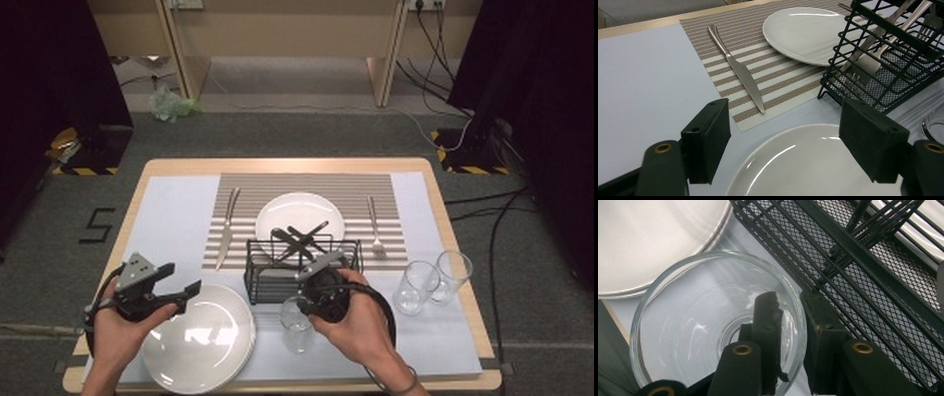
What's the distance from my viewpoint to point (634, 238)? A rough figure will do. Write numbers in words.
two hundred eight millimetres
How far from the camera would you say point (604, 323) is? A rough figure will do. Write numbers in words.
two hundred seventy millimetres
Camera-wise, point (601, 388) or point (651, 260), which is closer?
point (651, 260)
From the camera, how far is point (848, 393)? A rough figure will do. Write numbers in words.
sixty-six millimetres
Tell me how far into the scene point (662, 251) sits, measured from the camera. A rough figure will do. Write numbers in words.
one hundred ninety-nine millimetres
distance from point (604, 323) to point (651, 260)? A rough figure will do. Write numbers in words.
one hundred thirty-three millimetres
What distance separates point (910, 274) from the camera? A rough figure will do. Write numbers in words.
one hundred ninety-three millimetres
